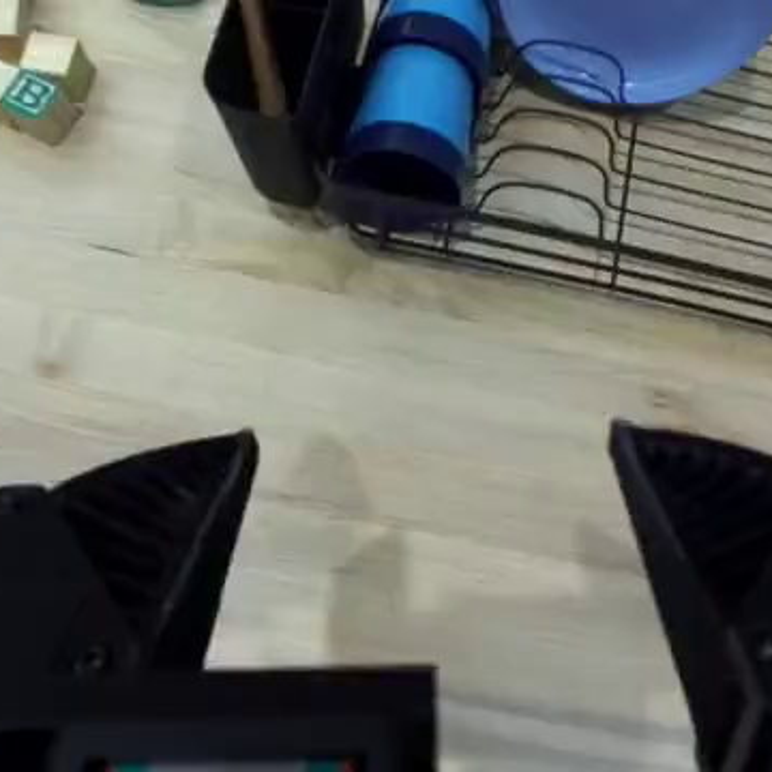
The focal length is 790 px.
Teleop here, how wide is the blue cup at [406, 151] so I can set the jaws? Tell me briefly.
Maybe 64 mm.
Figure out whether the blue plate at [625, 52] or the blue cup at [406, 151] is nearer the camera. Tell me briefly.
Pretty sure it's the blue cup.
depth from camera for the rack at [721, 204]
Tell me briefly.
Around 537 mm.
